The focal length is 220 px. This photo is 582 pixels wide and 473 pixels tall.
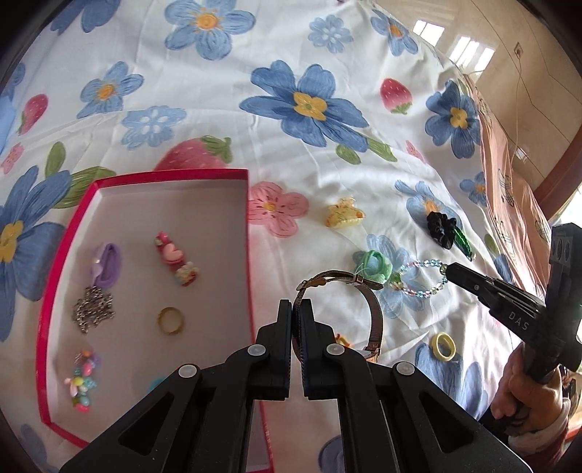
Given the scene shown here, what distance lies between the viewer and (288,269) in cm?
21.8

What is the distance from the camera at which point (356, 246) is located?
25.8 centimetres

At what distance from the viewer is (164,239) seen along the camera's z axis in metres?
0.18

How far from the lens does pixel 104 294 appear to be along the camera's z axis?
0.497 ft

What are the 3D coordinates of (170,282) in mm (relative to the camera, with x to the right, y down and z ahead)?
(-112, 29, 178)

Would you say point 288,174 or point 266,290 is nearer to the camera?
point 266,290

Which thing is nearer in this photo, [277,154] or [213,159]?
[213,159]

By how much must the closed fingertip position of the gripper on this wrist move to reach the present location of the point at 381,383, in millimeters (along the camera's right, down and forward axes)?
(30, 11, -68)

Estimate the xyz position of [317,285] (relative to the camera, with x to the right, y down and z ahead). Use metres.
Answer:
(0.013, 0.020, 0.126)

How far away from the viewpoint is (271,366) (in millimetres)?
73

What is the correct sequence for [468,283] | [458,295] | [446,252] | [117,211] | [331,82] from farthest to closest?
[331,82] → [446,252] → [458,295] → [117,211] → [468,283]

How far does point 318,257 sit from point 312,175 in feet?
0.41

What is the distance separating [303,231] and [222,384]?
0.20 metres

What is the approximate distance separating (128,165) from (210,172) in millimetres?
146

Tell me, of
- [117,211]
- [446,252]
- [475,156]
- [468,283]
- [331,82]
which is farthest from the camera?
[475,156]

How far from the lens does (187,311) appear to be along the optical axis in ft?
0.55

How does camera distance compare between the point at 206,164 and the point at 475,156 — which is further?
the point at 475,156

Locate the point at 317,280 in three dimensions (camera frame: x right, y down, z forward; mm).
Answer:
(13, 18, 126)

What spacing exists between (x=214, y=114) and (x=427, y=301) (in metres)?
0.43

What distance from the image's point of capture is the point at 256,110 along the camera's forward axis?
0.35 m

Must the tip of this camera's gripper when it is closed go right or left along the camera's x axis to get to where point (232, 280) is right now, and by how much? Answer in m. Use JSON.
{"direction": "left", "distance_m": 0.055}

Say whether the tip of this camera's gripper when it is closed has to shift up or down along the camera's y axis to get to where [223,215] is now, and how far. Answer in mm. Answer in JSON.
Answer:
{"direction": "up", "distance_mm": 71}

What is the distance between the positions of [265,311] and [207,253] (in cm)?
7.7

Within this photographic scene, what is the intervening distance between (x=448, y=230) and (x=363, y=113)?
34.6 centimetres

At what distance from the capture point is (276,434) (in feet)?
0.41

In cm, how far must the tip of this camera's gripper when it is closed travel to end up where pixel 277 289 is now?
7.4

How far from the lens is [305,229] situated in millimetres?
252
